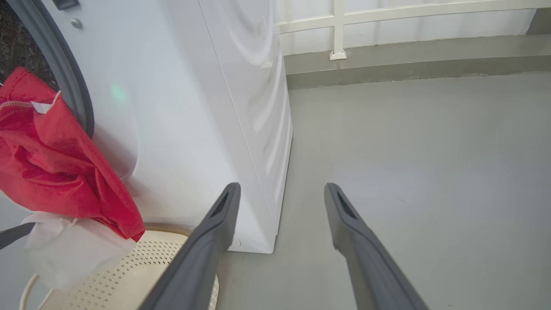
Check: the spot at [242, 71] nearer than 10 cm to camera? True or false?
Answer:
false
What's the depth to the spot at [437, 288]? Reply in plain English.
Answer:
The spot at [437, 288] sits 33.0 cm from the camera.
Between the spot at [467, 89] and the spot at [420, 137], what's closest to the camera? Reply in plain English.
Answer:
Of the spot at [467, 89] and the spot at [420, 137], the lower depth value goes to the spot at [420, 137].
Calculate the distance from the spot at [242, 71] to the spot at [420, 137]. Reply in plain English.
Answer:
The spot at [420, 137] lies at a distance from the spot at [242, 71] of about 55.7 cm.
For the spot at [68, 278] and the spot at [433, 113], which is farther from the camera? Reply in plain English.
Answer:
Of the spot at [68, 278] and the spot at [433, 113], the more distant from the viewpoint is the spot at [433, 113].
